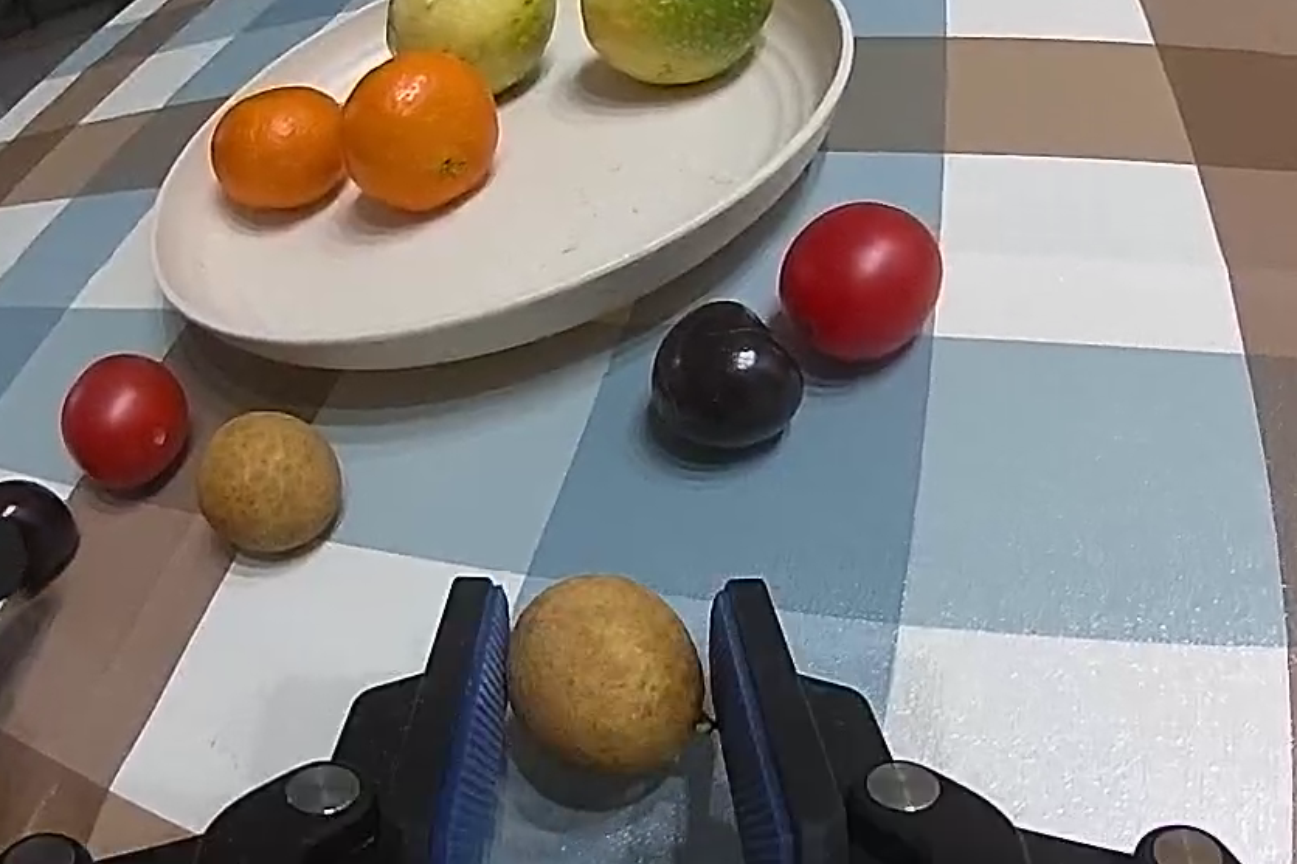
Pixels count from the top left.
Operator: Which side edge of the image does the red tomato at (857,281) fail to be nearer to than the small yellow fruit at (270,484), right or left?
Robot: Left.
Operator: If you crop this photo from the top edge downward, is the red tomato at (857,281) the last of the two to be cut away, compared with the tangerine at (418,120)?
Robot: Yes.
Operator: If your gaze crosses the photo side to side and lands on the tangerine at (418,120) later than the red tomato at (857,281), which edge is it heading toward, right or left?
Robot: Left.
Operator: If objects were handed over in order from the top of the image to the bottom, which of the red tomato at (857,281) or the small yellow fruit at (270,484) would be handed over last?
Robot: The small yellow fruit.
Operator: If you cut the picture in two and binned the half without the small yellow fruit at (270,484), which half, left or right, did you bin?
Robot: Right.
